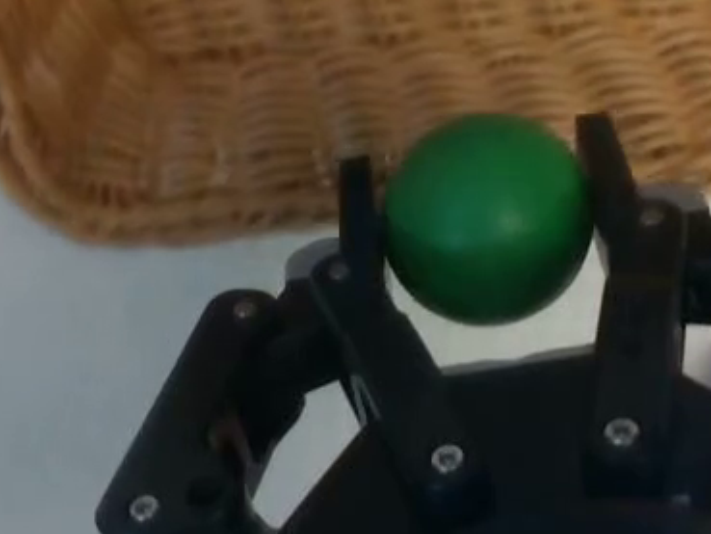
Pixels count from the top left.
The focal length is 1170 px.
Please report the distance between the lens and the surface at 182,97.

13.4 inches

Is the surface at 74,26 nearer than 24 inches to the camera or not? True or false?

true

What's the camera depth reading for the surface at 345,428?

17.6 inches

What's the distance from my viewpoint to the surface at 684,80?

13.1 inches

20 inches — is the surface at 178,27 closer than that to the camera? True or false?

true

Tell me the distance from the viewpoint to the surface at 596,16.

13.5 inches

Where along the depth axis is the surface at 39,475, counting from the camera?

18.0 inches

In three-dimensional space, how far apart are the surface at 182,97 and the surface at 74,26?

1.4 inches

